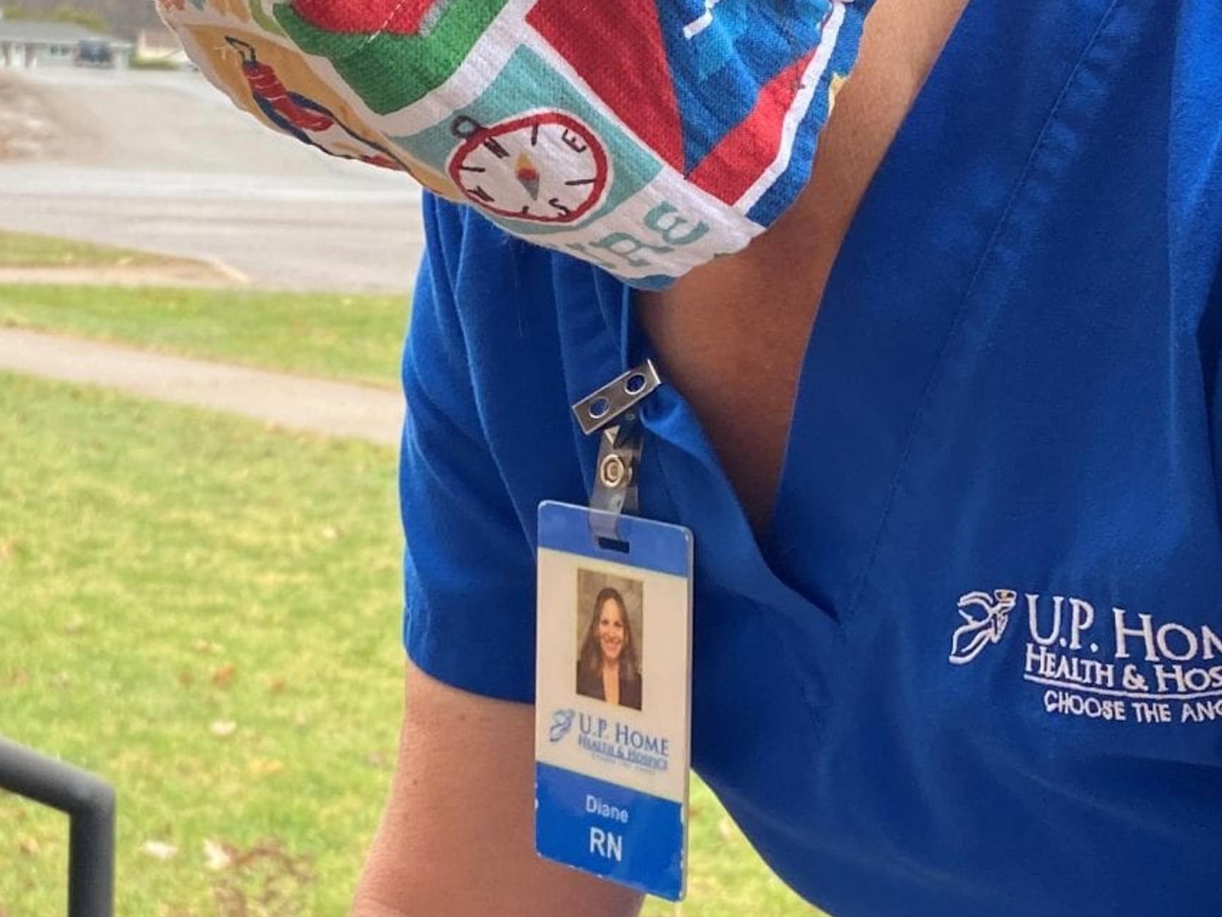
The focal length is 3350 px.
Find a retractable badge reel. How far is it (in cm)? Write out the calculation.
Position in the image: (614, 666)
Edge pixels: (610, 382), (614, 879)
Size in the image = √((614 − 610)² + (879 − 382)²) = 497 px
Real size ≈ 14.5 cm
Distance = focal length × real size ÷ size in the image = 3350 × 14.5 ÷ 497 = 97.7 cm
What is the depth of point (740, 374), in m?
0.959
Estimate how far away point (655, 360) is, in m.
0.970
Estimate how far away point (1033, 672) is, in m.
0.864
